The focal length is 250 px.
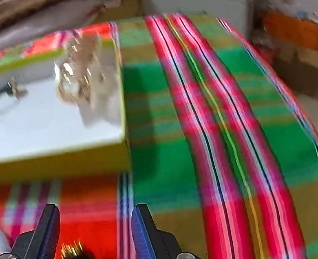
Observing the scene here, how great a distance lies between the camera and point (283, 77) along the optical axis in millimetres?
975

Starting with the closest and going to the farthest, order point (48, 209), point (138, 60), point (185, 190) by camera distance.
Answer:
point (48, 209) < point (185, 190) < point (138, 60)

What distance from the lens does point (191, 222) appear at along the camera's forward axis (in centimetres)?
14.5

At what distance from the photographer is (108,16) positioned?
75.8cm

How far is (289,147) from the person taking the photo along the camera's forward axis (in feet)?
0.590

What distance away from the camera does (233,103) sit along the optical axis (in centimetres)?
21.3

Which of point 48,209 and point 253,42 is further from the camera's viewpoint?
point 253,42

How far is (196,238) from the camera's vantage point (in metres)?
0.138

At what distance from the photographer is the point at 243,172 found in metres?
0.167

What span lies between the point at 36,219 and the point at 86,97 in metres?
0.099

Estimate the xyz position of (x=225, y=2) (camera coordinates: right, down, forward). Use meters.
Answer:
(0.232, -0.397, 0.711)

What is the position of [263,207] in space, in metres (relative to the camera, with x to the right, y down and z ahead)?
(0.070, 0.048, 0.149)

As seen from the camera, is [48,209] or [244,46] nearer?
[48,209]

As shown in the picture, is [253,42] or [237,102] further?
[253,42]

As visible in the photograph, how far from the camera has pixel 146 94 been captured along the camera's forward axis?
0.232 m

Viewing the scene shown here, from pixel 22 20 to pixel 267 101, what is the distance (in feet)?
1.881

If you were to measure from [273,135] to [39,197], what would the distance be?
185 millimetres

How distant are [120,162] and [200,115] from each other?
0.081m

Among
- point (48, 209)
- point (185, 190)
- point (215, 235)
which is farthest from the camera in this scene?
point (185, 190)

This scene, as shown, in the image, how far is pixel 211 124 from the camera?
0.198 meters

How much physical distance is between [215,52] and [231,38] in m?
0.050

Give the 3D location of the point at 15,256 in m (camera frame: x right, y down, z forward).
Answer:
(-0.046, 0.043, 0.066)

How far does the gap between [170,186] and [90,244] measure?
63 mm
